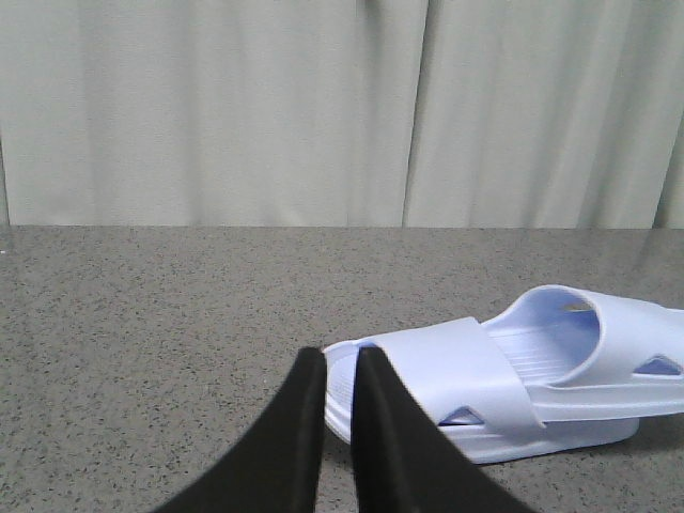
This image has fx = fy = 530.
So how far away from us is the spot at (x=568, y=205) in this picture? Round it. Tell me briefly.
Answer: Estimated at 0.72 m.
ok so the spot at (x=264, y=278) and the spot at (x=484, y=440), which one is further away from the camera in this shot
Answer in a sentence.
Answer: I'd go with the spot at (x=264, y=278).
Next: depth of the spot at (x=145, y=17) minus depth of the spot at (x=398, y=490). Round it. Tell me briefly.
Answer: By about 0.44 m.
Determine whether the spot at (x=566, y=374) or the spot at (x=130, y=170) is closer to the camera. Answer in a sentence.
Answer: The spot at (x=566, y=374) sits closer.
